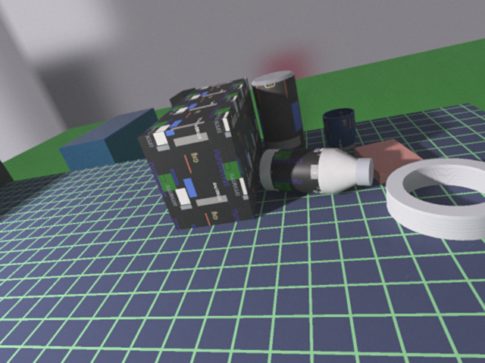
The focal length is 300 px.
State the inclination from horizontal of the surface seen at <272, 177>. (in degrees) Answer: 82 degrees
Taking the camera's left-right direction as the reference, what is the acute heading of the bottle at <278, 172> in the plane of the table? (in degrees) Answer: 30 degrees
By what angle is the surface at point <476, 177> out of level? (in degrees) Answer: 90 degrees
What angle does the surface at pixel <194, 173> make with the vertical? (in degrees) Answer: 0 degrees
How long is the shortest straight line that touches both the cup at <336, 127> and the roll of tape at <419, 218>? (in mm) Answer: 123 millimetres
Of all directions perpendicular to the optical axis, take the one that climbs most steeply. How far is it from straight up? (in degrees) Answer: 26 degrees
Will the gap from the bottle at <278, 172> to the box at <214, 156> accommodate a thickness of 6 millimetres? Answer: yes
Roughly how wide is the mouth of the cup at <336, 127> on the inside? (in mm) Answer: 42 millimetres
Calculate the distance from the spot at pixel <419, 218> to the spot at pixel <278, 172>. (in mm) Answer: 152 millimetres
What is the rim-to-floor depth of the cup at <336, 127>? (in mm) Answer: 47 millimetres
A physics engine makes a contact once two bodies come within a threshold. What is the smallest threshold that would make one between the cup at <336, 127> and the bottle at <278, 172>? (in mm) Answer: 81 millimetres
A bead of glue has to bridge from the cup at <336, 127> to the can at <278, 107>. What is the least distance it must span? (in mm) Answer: 34 millimetres
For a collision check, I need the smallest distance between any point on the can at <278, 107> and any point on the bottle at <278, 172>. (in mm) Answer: 66 millimetres
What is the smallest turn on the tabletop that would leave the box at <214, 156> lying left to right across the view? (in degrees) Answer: 84 degrees
